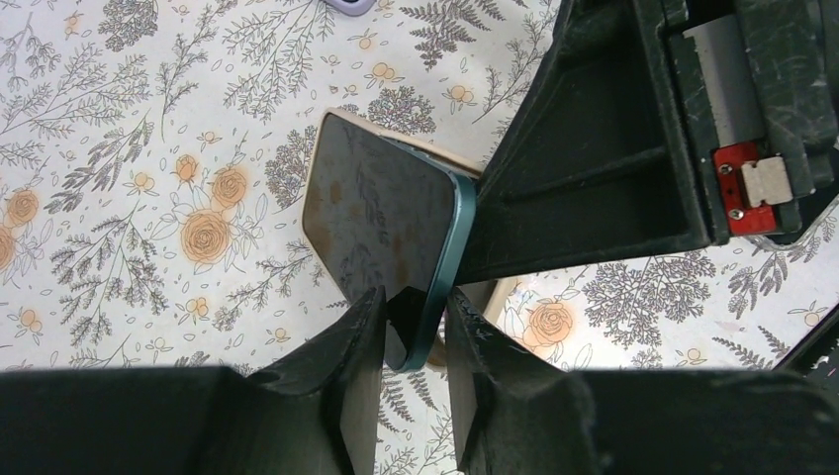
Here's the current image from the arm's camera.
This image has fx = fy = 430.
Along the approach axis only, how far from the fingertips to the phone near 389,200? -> About 3.0 cm
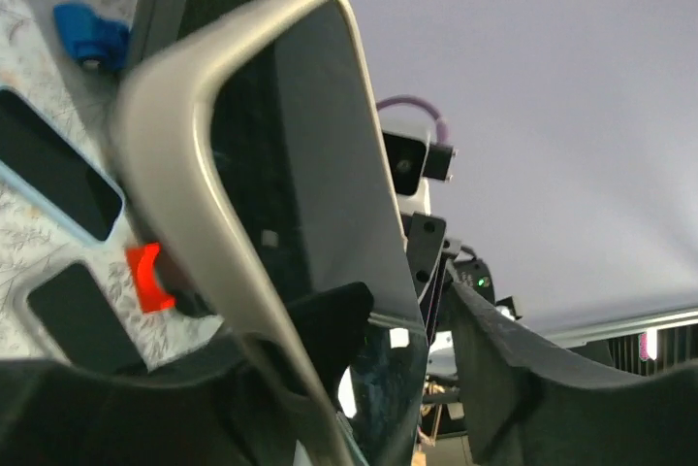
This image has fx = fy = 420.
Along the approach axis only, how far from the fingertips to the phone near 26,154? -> About 20.3 cm
